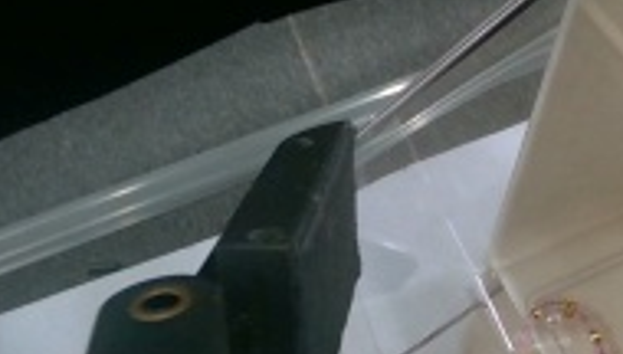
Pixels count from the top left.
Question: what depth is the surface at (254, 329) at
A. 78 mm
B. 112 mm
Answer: A

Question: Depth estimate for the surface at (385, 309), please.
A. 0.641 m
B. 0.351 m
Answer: B

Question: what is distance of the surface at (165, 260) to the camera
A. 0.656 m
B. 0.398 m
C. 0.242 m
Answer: B

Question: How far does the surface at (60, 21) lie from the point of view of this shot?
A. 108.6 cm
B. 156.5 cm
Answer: A

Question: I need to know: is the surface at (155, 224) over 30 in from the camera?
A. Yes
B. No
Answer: A

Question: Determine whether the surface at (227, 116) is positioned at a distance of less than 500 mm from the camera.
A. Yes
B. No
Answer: B

